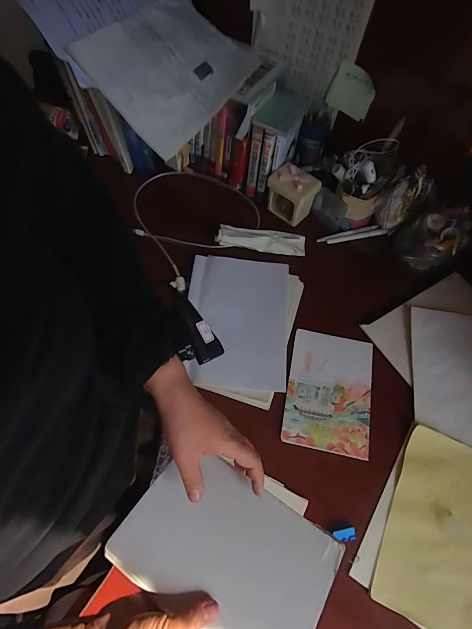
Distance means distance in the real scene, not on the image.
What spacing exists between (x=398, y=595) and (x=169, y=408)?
429 mm

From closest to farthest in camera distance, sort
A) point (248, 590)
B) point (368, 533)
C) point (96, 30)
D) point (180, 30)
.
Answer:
1. point (248, 590)
2. point (368, 533)
3. point (96, 30)
4. point (180, 30)

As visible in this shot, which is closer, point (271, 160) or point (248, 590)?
point (248, 590)

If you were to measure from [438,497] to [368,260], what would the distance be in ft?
1.447

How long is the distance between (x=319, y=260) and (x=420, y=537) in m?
0.500

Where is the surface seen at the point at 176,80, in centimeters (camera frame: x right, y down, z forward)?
(-10.5, -41.2, 61.3)

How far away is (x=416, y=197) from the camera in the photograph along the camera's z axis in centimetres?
70.2

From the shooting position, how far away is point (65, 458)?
290mm

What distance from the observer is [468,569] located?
47.5cm

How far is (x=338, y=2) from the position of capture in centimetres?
57.9

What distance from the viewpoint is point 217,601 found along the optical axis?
0.322m

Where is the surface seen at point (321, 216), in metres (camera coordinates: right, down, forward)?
(0.186, -0.212, 0.753)

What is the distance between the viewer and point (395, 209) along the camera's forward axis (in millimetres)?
702

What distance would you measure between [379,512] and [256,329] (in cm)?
34.9

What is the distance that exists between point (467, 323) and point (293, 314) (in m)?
0.330

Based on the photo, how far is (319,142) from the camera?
2.267 feet

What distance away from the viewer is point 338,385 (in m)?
0.590

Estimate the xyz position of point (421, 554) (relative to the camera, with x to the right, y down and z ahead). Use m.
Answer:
(0.266, 0.345, 0.484)

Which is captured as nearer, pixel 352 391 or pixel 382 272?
pixel 352 391

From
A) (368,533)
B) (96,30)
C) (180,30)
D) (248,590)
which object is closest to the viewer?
(248,590)

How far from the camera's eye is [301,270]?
701 mm

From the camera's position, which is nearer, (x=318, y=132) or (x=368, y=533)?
(x=368, y=533)

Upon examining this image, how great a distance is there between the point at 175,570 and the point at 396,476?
0.364 meters
